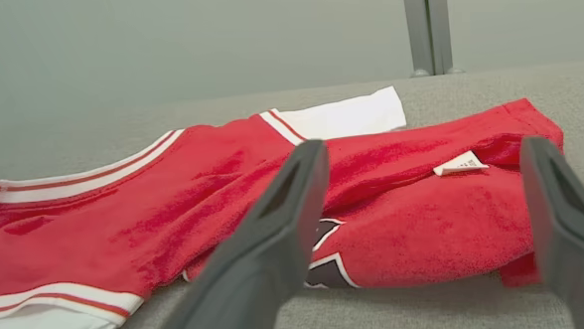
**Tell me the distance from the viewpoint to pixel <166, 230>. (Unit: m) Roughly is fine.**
0.34 metres

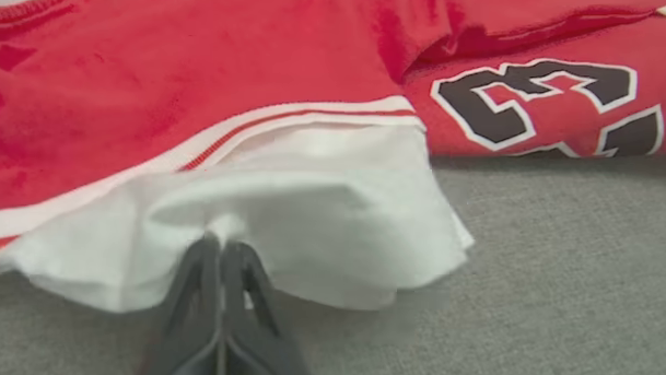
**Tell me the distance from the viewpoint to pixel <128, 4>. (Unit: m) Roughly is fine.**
0.21 metres

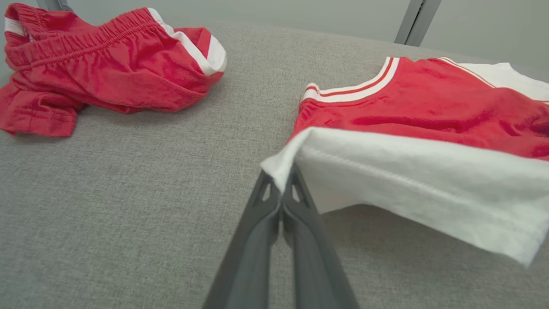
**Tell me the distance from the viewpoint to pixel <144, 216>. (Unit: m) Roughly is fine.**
0.15 metres

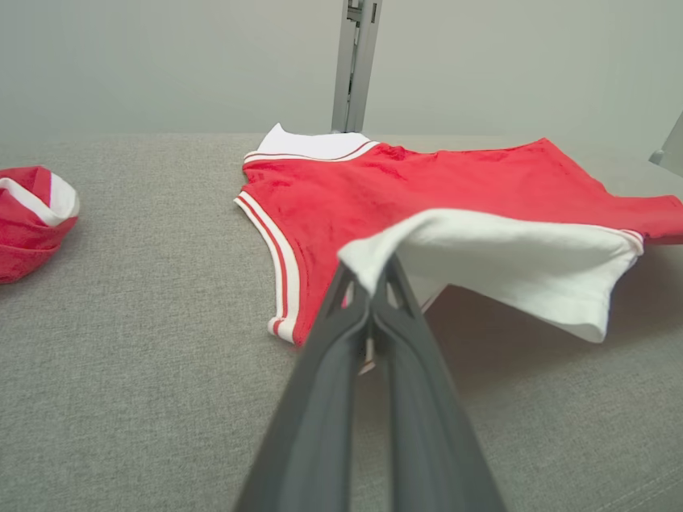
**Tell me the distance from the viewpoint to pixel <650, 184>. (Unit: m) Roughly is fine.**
0.52 metres

